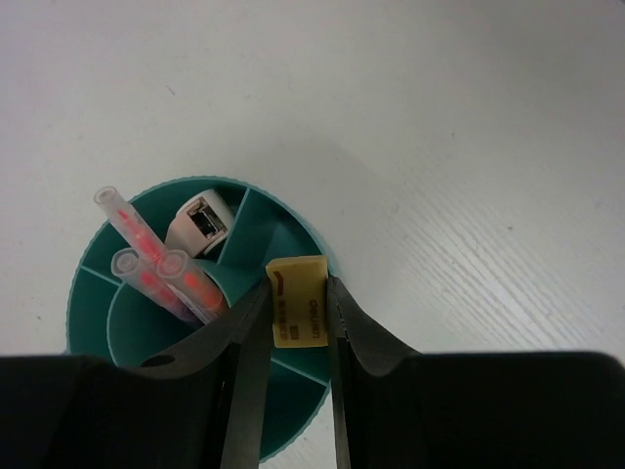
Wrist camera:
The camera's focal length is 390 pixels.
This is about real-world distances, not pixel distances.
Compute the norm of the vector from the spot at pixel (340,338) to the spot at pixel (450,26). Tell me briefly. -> Straight line: 278 mm.
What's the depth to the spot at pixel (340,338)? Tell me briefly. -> Somewhere near 88 mm.
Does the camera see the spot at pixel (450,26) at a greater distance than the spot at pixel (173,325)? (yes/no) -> Yes.
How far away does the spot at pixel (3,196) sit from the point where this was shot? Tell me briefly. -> Looks like 333 mm.
